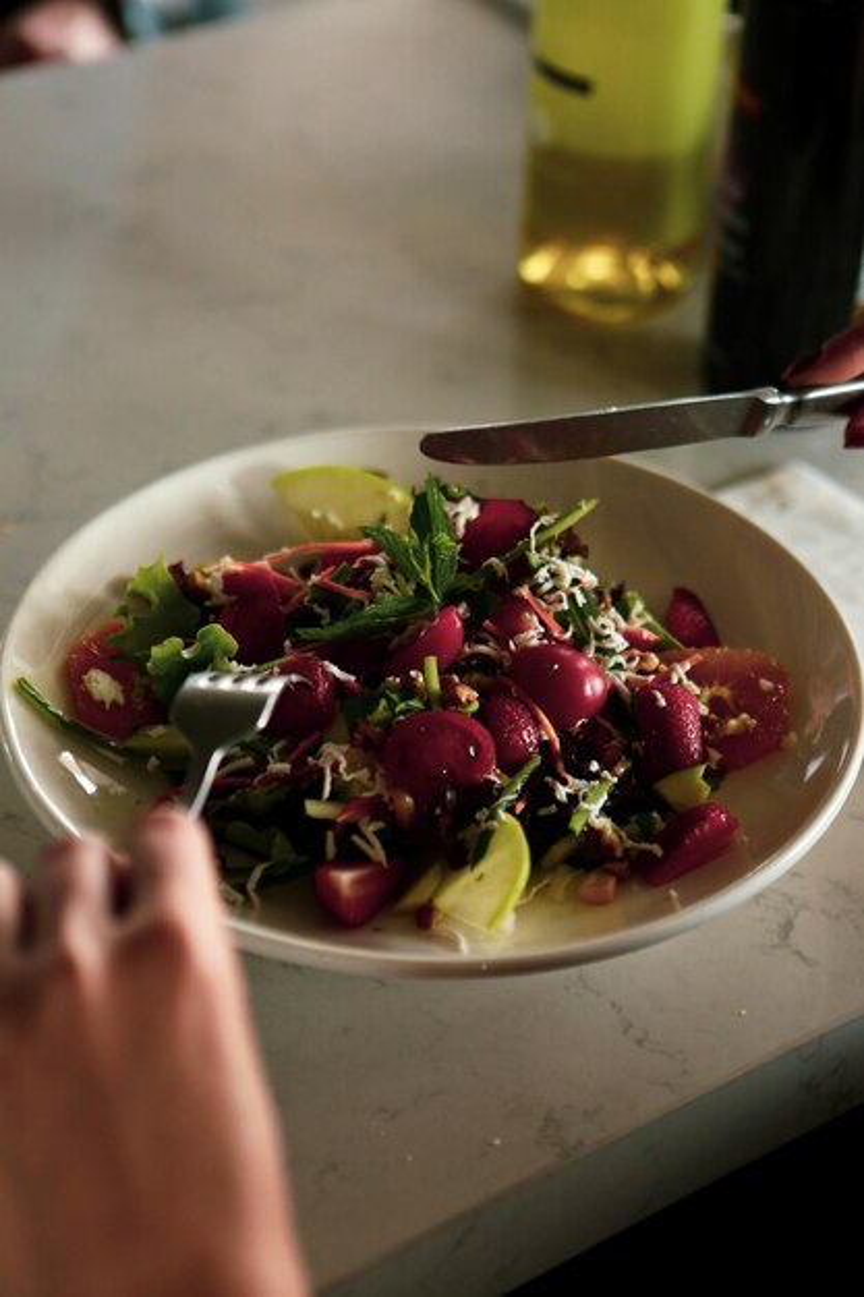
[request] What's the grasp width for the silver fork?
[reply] around 2.5 cm
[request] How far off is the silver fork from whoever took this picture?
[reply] around 71.8 cm
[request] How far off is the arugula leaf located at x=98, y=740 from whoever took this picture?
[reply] around 76.7 cm
